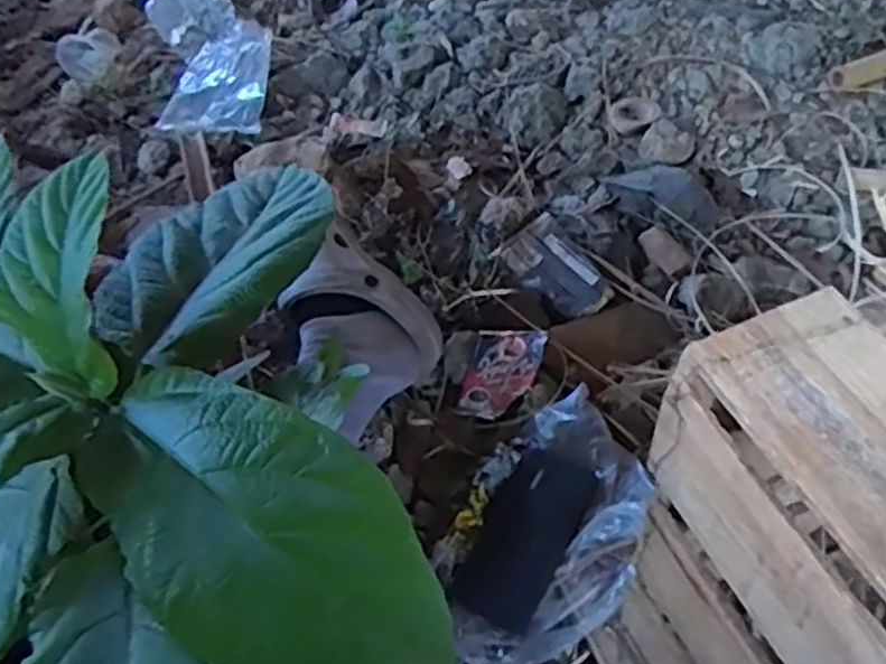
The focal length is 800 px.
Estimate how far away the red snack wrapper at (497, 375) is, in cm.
85.8
